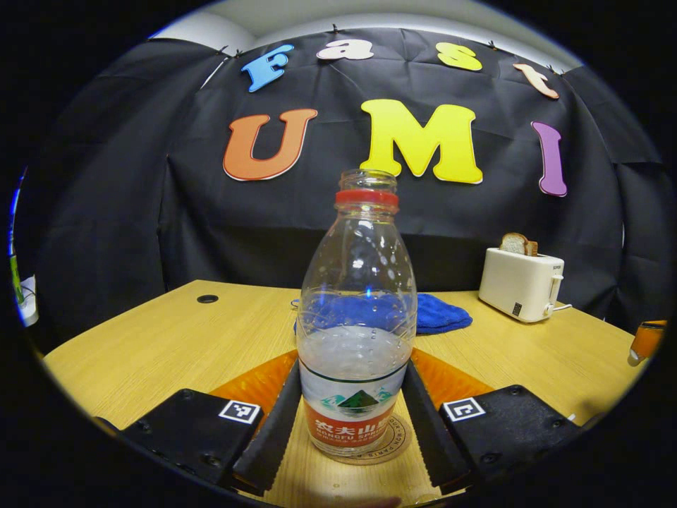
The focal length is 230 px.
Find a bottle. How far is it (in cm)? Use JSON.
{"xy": [357, 295], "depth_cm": 9.0}
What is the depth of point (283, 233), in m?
0.549
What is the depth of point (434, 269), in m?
0.550
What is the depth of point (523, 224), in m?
0.516
